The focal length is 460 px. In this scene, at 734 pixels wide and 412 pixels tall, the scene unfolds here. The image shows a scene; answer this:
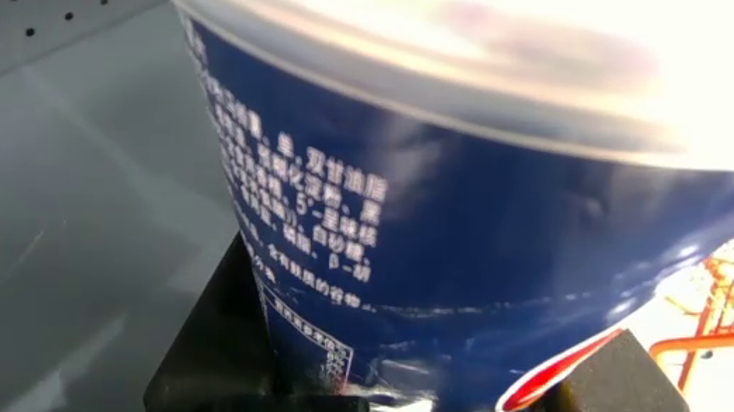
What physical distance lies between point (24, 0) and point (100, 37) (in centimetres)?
4.4

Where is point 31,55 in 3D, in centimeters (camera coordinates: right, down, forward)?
(-19.9, -8.9, 26.4)

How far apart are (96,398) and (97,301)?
4.3cm

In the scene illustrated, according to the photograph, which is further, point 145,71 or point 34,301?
point 145,71

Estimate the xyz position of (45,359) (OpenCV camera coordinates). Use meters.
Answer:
(-0.138, 0.066, 0.192)

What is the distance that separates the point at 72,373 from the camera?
19.2 cm

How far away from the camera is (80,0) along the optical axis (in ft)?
0.885

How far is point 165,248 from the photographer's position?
0.752 feet

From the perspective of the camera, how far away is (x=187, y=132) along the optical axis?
264 mm

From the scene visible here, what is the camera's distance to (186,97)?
0.276 m

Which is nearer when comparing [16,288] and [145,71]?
[16,288]

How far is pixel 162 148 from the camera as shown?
25.5 cm

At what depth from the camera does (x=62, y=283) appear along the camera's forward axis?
0.208 m

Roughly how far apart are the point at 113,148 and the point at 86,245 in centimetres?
5.8

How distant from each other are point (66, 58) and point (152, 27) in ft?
0.185

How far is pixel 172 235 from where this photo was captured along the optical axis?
23.3 centimetres

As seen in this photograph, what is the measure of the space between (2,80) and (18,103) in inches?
0.75

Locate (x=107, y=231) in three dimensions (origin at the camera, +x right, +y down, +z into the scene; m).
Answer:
(-0.130, 0.013, 0.226)

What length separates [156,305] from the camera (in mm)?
215

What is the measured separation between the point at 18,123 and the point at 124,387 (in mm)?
155
